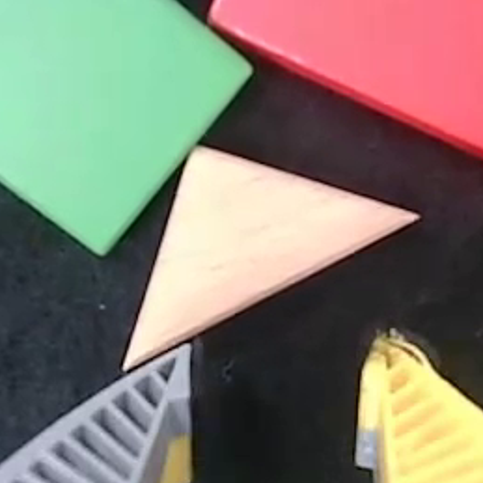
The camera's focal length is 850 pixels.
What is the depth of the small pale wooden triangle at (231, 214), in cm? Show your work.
Real size ~ 2.4 cm
Opposite edges: (197, 148), (272, 293)
Apparent size = sqrt((272 - 197)**2 + (293 - 148)**2) = 163 px
Depth = focal length * real size / apparent size = 850 * 2.4 / 163 = 12.5 cm
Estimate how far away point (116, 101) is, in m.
0.119
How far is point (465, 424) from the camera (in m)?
0.107
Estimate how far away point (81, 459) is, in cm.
10.1
